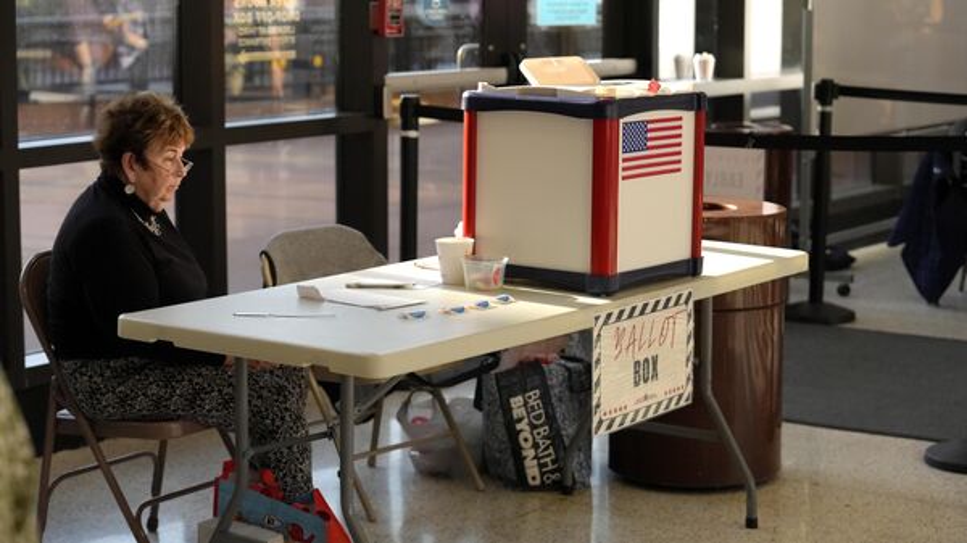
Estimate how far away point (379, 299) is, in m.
3.213
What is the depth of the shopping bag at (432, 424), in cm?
454.3
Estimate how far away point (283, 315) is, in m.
3.035
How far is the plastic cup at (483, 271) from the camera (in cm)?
331.8
